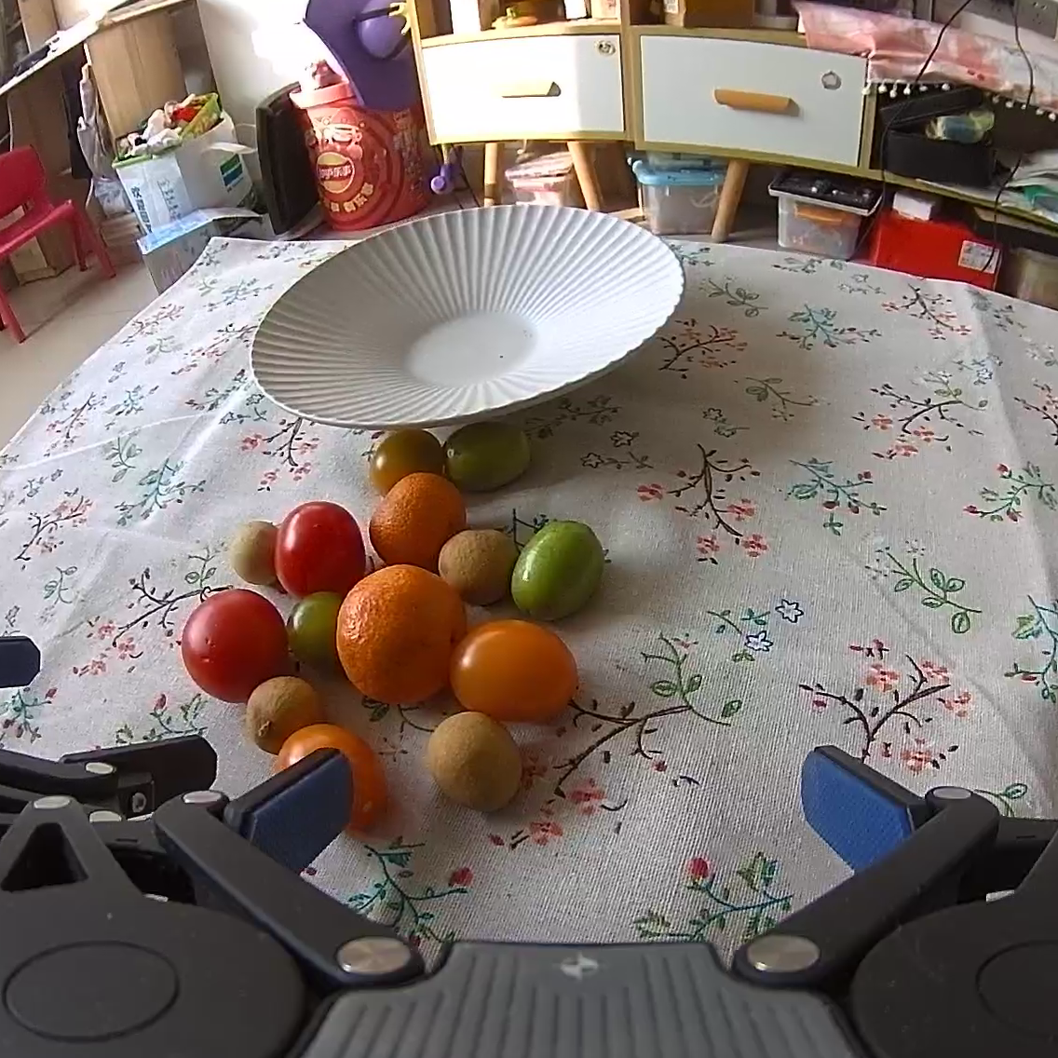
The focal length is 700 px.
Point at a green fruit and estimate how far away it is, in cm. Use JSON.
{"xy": [559, 570], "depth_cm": 22.2}
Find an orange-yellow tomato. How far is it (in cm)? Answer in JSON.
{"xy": [512, 667], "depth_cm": 19.7}
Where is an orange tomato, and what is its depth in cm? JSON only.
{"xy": [367, 759], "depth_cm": 18.8}
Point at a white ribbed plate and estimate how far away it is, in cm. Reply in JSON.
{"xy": [450, 318], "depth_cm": 35.1}
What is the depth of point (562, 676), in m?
0.200
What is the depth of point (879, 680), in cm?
20.5
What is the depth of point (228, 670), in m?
0.203
